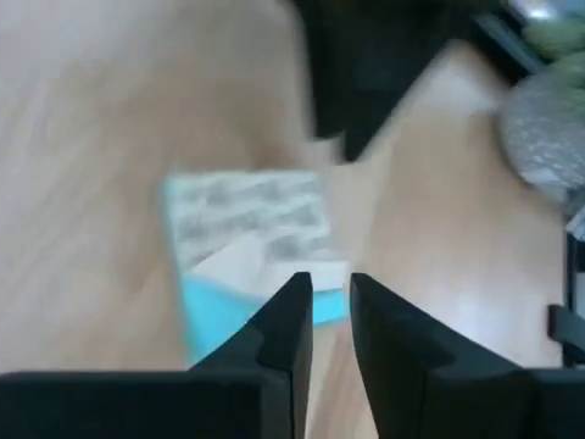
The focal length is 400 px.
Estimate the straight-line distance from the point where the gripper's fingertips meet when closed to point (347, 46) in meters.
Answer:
0.088

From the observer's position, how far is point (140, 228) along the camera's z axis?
16.8cm

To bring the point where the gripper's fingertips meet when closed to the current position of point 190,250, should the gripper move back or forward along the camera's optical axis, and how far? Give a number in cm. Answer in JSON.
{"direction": "forward", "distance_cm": 6.6}

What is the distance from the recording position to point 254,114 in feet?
0.699

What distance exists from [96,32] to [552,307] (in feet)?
1.089

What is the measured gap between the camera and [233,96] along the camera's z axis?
210 millimetres

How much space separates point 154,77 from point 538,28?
0.854ft

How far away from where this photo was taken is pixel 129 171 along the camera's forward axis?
0.567 feet

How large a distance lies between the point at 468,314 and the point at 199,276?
0.169 metres

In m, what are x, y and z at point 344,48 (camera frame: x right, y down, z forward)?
(0.019, -0.062, 0.143)

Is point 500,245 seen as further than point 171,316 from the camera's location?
Yes

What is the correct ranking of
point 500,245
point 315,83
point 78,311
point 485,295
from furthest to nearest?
point 500,245, point 485,295, point 315,83, point 78,311

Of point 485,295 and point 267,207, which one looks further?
point 485,295

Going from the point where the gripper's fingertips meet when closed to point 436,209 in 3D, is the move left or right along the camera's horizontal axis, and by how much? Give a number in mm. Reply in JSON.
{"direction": "right", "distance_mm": 84}

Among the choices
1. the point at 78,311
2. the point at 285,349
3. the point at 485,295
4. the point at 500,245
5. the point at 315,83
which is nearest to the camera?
the point at 285,349

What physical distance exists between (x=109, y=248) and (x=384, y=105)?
0.410 feet

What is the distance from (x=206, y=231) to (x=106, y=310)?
53 mm

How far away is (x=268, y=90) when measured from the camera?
22.3cm

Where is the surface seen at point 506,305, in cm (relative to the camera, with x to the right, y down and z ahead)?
(14.3, 5.8, 26.1)

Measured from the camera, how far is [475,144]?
30.1cm

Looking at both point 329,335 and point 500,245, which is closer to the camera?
point 329,335

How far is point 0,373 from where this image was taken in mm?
132

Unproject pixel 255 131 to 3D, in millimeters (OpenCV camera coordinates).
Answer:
(-20, -47, 210)

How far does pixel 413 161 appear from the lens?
0.858ft

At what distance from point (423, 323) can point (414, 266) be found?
167 mm

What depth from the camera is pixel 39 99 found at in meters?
0.165

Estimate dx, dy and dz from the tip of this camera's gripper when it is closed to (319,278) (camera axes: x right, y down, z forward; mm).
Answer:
(3, 10, 91)
